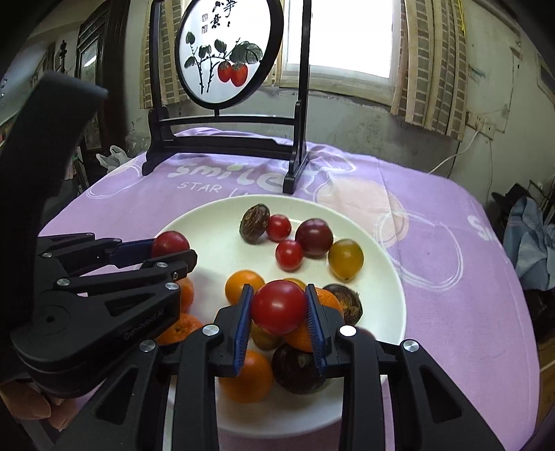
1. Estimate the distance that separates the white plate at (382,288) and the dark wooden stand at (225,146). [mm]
379
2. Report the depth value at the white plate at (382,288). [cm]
19
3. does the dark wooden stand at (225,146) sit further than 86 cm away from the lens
no
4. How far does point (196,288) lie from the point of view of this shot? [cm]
20
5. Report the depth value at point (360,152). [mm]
902
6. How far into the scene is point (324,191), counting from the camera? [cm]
34
